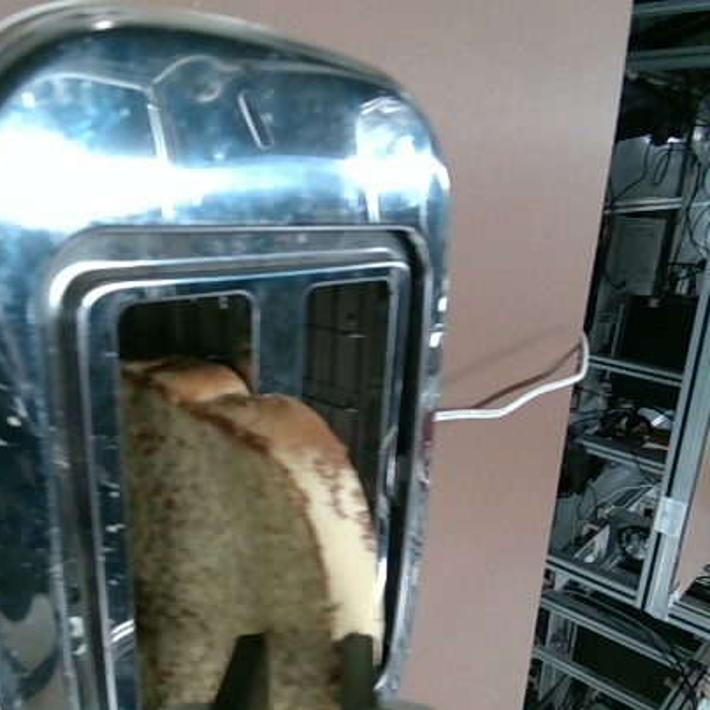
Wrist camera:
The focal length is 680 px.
Query: Say which of the toaster @ x=13, y=352 and the bread @ x=245, y=573 is closer to the gripper's fingertips. Reply in plain English.
Result: Considering the toaster @ x=13, y=352 and the bread @ x=245, y=573, the one nearest the gripper tips turns out to be the bread.
